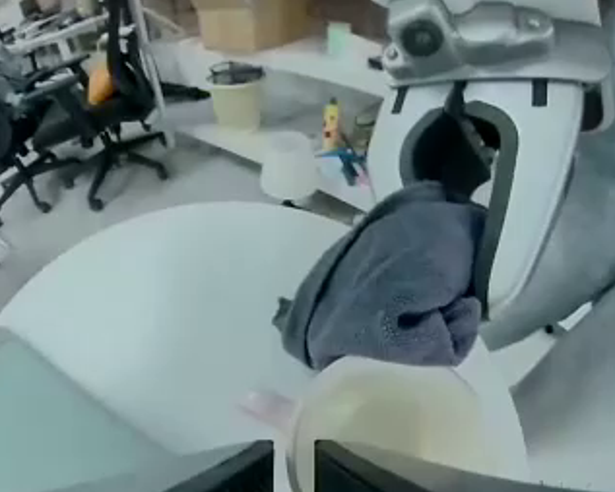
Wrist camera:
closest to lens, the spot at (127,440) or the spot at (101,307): The spot at (127,440)
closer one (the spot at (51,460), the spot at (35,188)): The spot at (51,460)
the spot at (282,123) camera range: 1423 mm
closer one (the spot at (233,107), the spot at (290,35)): The spot at (290,35)
